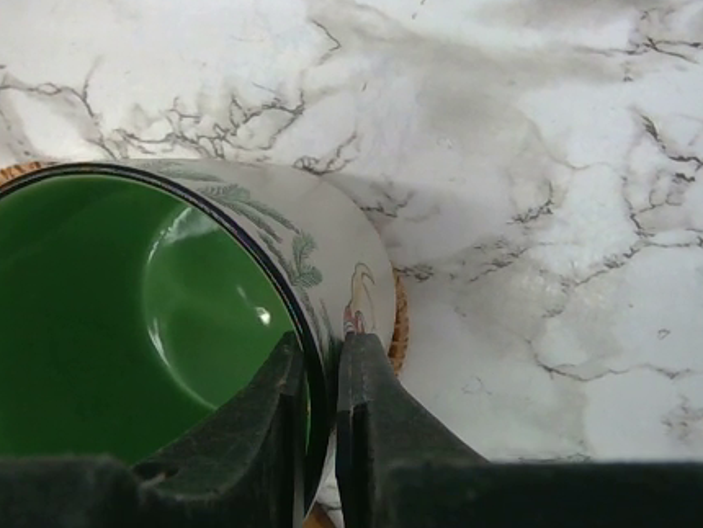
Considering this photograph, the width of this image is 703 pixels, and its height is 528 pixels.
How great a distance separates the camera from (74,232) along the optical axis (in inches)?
6.74

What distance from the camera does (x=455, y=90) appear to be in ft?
0.80

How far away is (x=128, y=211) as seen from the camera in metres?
0.18

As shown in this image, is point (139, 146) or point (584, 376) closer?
point (584, 376)

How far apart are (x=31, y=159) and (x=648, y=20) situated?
25.4cm

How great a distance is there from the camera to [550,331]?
0.798 ft

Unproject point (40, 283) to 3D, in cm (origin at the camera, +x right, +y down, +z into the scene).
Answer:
(-8.2, 0.5, 17.0)

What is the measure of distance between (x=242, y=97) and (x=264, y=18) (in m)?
0.03

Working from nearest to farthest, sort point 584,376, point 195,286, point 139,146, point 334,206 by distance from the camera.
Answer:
1. point 195,286
2. point 334,206
3. point 584,376
4. point 139,146

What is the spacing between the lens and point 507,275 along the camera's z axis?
24.5 cm

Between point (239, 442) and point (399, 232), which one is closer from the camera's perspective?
point (239, 442)

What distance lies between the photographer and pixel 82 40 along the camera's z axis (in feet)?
0.89

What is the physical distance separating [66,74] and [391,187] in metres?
0.15

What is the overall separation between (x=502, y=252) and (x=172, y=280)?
0.400 ft

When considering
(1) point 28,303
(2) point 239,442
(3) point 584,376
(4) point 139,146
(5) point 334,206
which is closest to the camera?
(2) point 239,442

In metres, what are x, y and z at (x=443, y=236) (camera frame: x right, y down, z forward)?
(0.036, -0.011, 0.248)

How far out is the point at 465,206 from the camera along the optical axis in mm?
246

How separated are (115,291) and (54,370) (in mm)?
28

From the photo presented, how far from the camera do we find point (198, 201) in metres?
0.13

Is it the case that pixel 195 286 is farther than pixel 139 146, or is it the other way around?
pixel 139 146

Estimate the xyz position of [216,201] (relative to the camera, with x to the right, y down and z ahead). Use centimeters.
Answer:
(-2.8, -1.3, 13.2)

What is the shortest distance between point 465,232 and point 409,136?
43 mm

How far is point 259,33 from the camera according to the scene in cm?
25.6
